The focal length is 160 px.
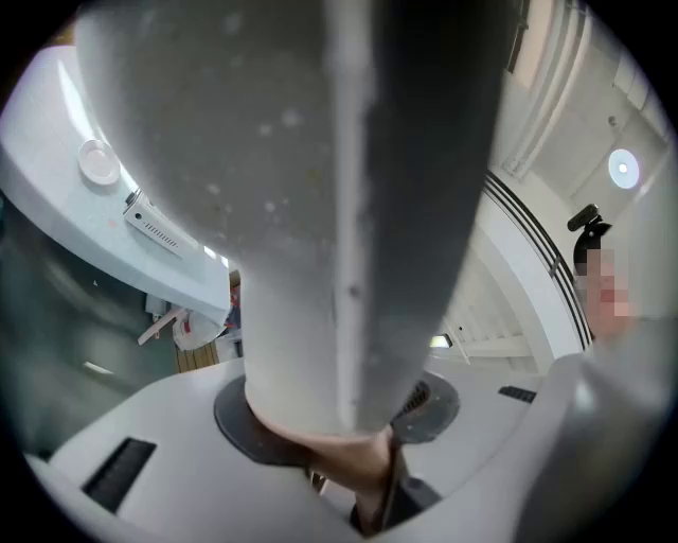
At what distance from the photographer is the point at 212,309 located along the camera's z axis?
0.552 meters
